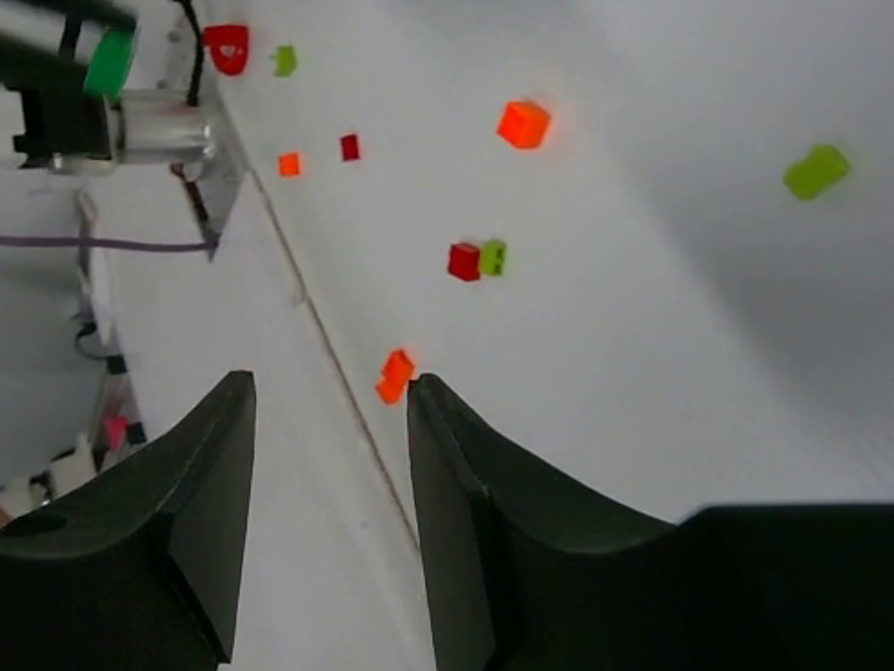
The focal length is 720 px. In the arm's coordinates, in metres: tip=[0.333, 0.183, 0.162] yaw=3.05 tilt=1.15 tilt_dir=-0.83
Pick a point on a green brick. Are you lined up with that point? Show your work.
Green brick: at (809, 177)
Going straight down, the gripper lands at: (779, 295)
Error right in the picture: about 0.007 m
Error up in the picture: about 0.040 m
Picture right, in the arm's axes = (cos(yaw), sin(yaw)) = (cos(3.05), sin(3.05)) = (-0.996, 0.091)
Picture up, in the arm's axes = (-sin(yaw), cos(yaw)) = (-0.091, -0.996)
Move = error right * picture right + error up * picture up = 0.007 * (-0.996, 0.091) + 0.040 * (-0.091, -0.996) = (-0.011, -0.039) m
New position = tip + move = (0.333, 0.183) + (-0.011, -0.039) = (0.322, 0.144) m
Length of the move = sqrt((-0.011)^2 + (-0.039)^2) = 0.041 m
Lined up (within 0.02 m)? 0.041 >= 0.02, so no
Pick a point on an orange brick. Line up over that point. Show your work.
Orange brick: at (526, 120)
Going straight down, the gripper lands at: (779, 295)
Error right in the picture: about -0.108 m
Error up in the picture: about 0.061 m
Picture right, in the arm's axes = (cos(yaw), sin(yaw)) = (cos(3.05), sin(3.05)) = (-0.996, 0.091)
Picture up, in the arm's axes = (-sin(yaw), cos(yaw)) = (-0.091, -0.996)
Move = error right * picture right + error up * picture up = -0.108 * (-0.996, 0.091) + 0.061 * (-0.091, -0.996) = (0.102, -0.071) m
New position = tip + move = (0.333, 0.183) + (0.102, -0.071) = (0.435, 0.112) m
Length of the move = sqrt(0.102^2 + (-0.071)^2) = 0.124 m
Lined up before moving (within 0.02 m)? 0.124 >= 0.02, so no
